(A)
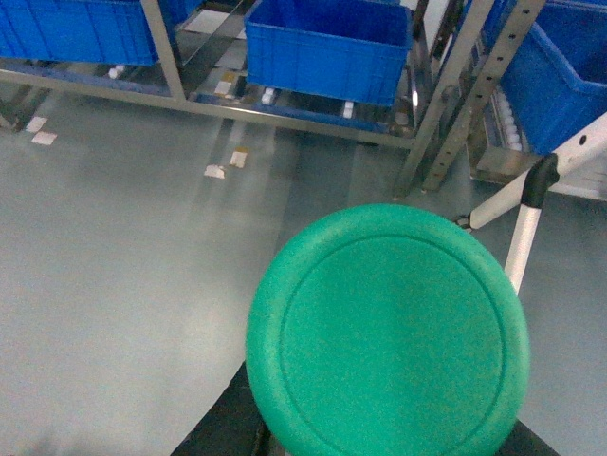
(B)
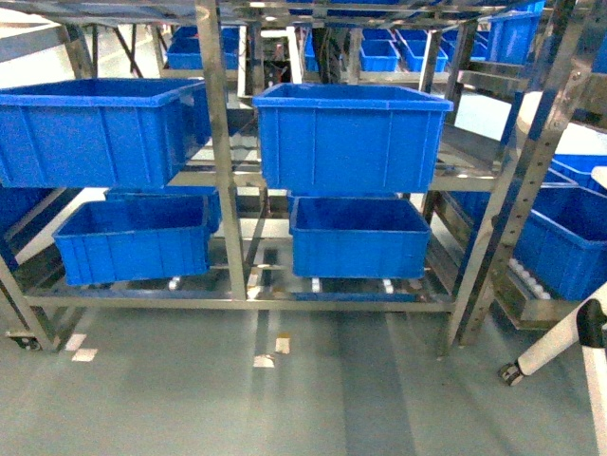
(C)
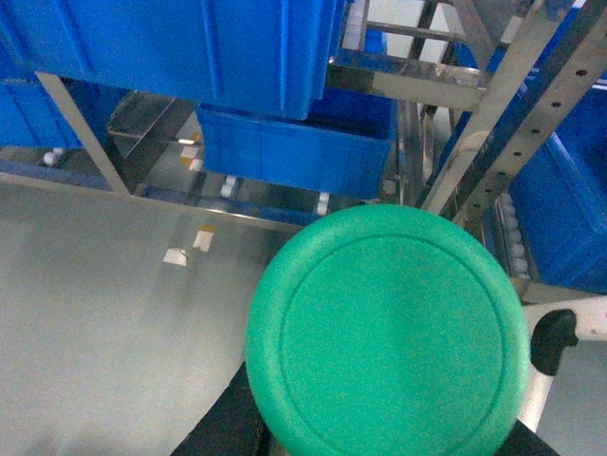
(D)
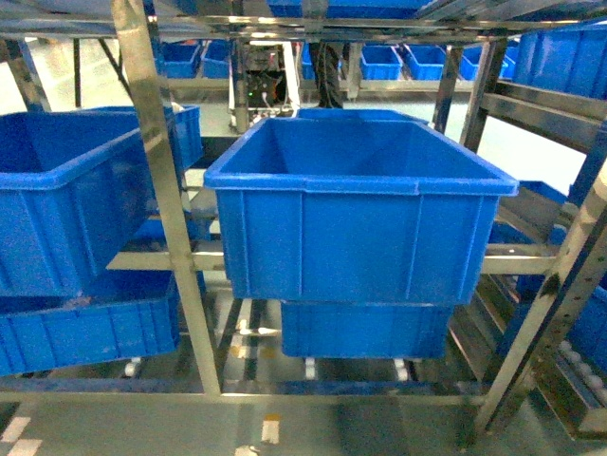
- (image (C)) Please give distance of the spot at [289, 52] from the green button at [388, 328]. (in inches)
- 12.2 in
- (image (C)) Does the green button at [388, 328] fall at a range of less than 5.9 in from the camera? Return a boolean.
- true
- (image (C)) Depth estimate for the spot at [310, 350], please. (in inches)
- 2.5 in
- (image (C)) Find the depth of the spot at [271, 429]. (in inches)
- 2.5 in
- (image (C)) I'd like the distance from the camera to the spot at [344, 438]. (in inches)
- 2.5 in
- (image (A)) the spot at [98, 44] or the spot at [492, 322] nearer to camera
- the spot at [492, 322]
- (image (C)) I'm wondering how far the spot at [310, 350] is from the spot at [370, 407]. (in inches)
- 0.5 in
